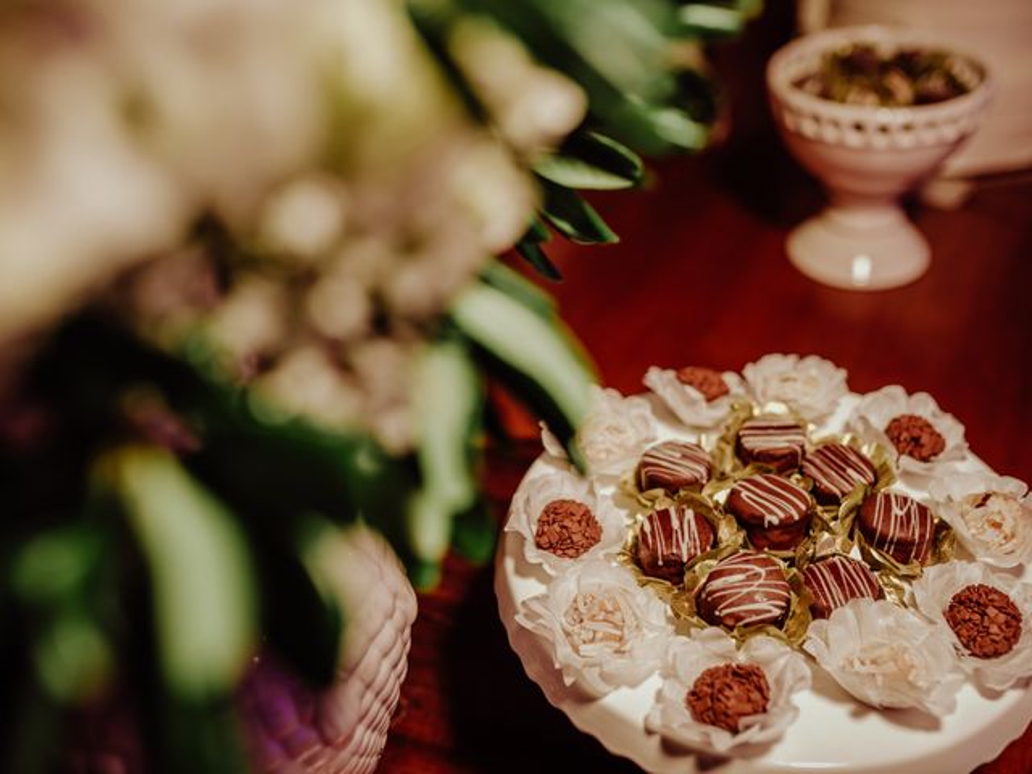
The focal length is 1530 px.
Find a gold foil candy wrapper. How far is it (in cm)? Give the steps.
Pixel: (745, 632)
Endpoints: (684, 590), (811, 620)
Size in pixels = sqrt((811 - 684)^2 + (620 - 590)^2) = 130 px
Physical size: about 5.6 cm
Depth = focal length * physical size / size in pixels = 1530 * 5.6 / 130 = 65.9 cm
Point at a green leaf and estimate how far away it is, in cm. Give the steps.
Pixel: (189, 570)
Endpoints: (144, 447), (228, 692)
Size in pixels = sqrt((228 - 144)^2 + (692 - 447)^2) = 259 px
Physical size: about 6.8 cm
Depth = focal length * physical size / size in pixels = 1530 * 6.8 / 259 = 40.2 cm
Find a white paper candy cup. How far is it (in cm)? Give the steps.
Pixel: (887, 657)
Endpoints: (810, 624), (958, 689)
Size in pixels = sqrt((958 - 810)^2 + (689 - 624)^2) = 162 px
Physical size: about 6.5 cm
Depth = focal length * physical size / size in pixels = 1530 * 6.5 / 162 = 61.4 cm
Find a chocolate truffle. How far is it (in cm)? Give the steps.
Pixel: (744, 592)
Endpoints: (695, 600), (787, 582)
Size in pixels = sqrt((787 - 695)^2 + (600 - 582)^2) = 94 px
Physical size: about 4.0 cm
Depth = focal length * physical size / size in pixels = 1530 * 4.0 / 94 = 65.1 cm
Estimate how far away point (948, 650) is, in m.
0.618
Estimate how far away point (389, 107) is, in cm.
38.1
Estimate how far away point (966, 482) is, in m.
0.704
